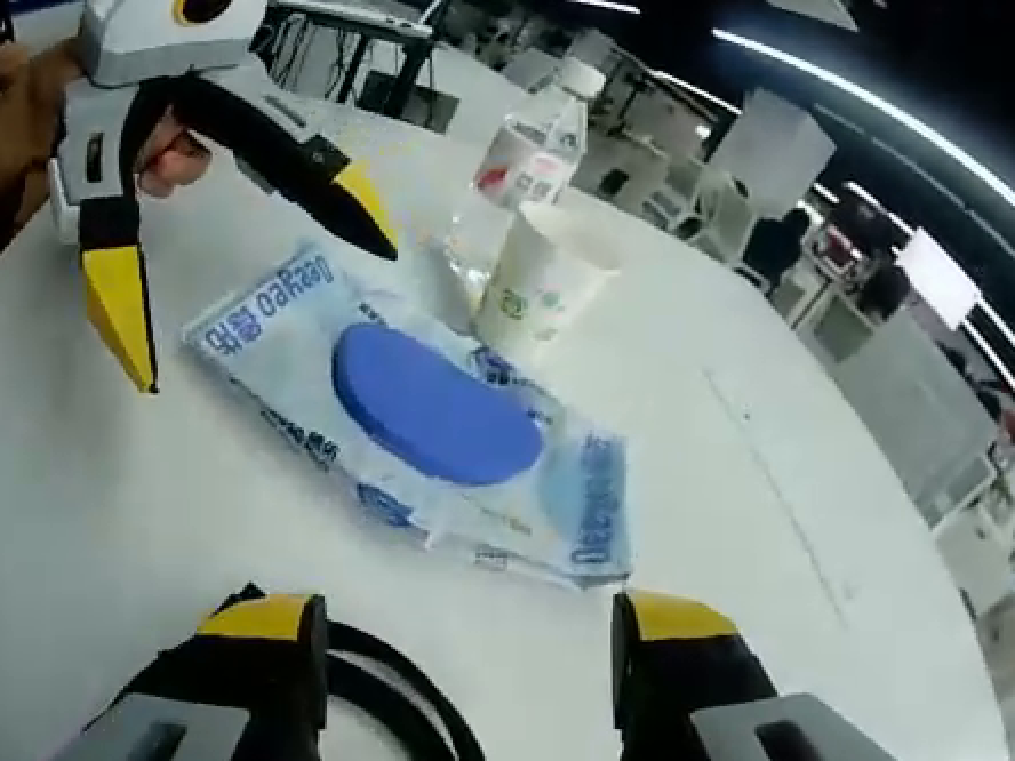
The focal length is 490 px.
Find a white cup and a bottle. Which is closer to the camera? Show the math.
White cup: pixel (556, 261), depth ~ 24.9 cm
Bottle: pixel (536, 151), depth ~ 28.5 cm
Comparison: 24.9 < 28.5
Answer: white cup
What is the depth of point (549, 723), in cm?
14.8
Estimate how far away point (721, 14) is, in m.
3.26
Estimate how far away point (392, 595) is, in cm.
16.4
